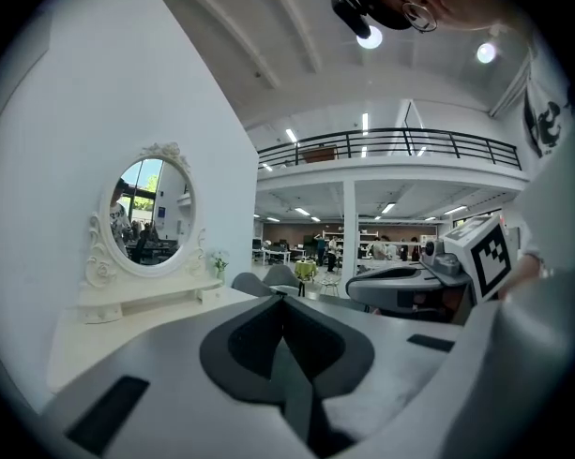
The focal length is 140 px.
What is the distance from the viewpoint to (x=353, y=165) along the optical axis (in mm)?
2752

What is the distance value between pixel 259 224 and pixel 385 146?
527.0 cm

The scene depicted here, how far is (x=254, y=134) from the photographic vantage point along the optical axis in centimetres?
444.0

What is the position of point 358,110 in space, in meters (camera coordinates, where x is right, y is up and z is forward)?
(2.079, 3.438, 3.119)

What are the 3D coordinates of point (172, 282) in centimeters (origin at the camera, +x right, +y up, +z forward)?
(-63.1, -29.4, 62.1)

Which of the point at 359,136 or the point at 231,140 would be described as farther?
the point at 359,136

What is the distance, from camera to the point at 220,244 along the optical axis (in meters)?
0.99

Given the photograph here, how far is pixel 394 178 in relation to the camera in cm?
249.9

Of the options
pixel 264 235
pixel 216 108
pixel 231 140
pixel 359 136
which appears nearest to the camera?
pixel 216 108

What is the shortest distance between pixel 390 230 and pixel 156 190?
663.5 centimetres

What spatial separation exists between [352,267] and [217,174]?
9.124 feet

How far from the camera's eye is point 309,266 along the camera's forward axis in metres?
4.65

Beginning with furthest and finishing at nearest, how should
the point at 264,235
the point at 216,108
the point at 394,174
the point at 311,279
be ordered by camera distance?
the point at 264,235, the point at 311,279, the point at 394,174, the point at 216,108

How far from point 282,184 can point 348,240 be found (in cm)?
203.1

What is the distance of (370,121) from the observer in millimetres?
3396

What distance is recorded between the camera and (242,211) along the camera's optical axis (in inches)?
48.58

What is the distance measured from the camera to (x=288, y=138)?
4.55 meters

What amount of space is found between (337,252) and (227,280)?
538.7 centimetres

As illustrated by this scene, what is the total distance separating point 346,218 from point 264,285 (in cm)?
219.0

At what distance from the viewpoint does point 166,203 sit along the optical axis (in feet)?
2.01

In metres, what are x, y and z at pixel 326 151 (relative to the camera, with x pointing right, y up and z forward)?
(0.988, 1.948, 3.203)

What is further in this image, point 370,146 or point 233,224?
point 370,146
